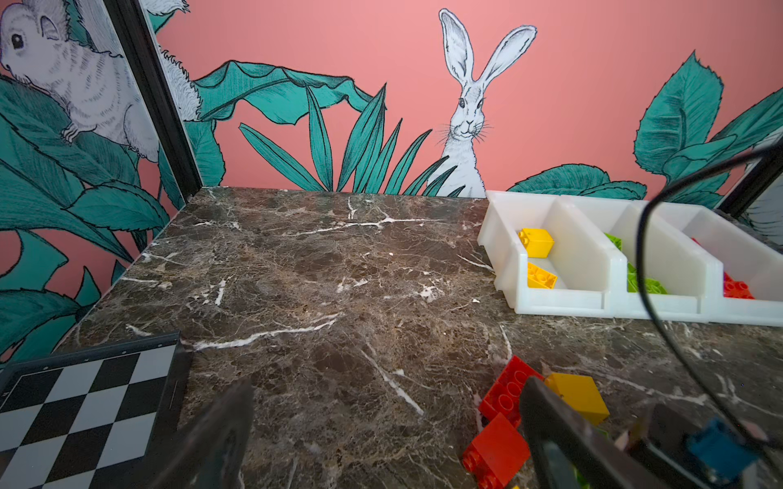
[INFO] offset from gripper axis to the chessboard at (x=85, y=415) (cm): 22.2 left, 11.4 down
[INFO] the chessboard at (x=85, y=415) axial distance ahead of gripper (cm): 6.3
